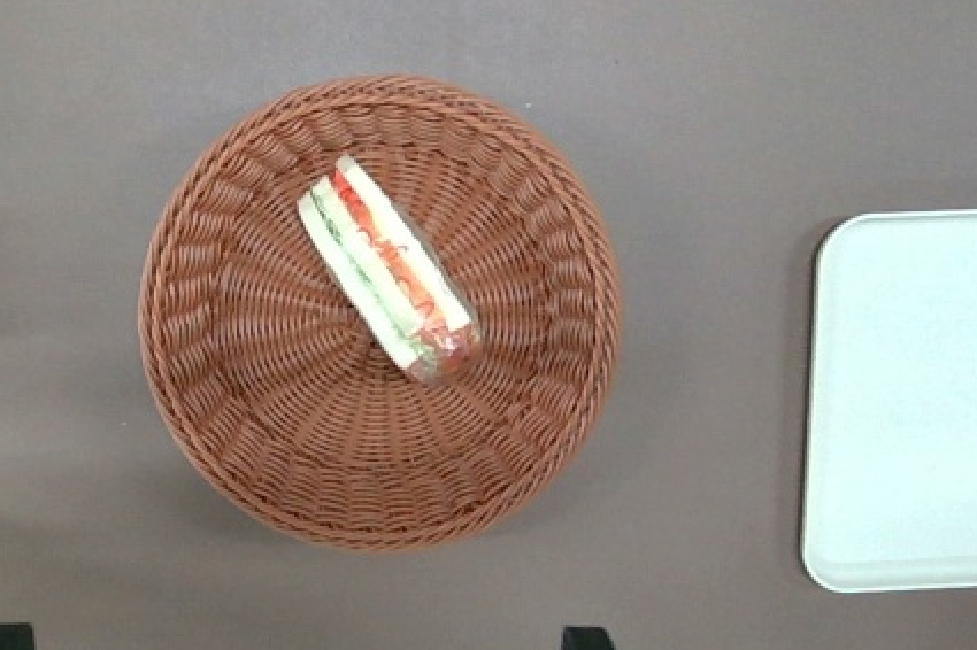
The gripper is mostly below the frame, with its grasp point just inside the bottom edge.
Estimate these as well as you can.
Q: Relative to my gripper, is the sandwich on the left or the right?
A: right
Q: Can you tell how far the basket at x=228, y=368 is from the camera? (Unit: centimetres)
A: 59.1
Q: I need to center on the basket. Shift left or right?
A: left
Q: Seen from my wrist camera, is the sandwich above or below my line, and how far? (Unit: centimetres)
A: up: 4.4
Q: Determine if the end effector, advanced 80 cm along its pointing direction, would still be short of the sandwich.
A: no
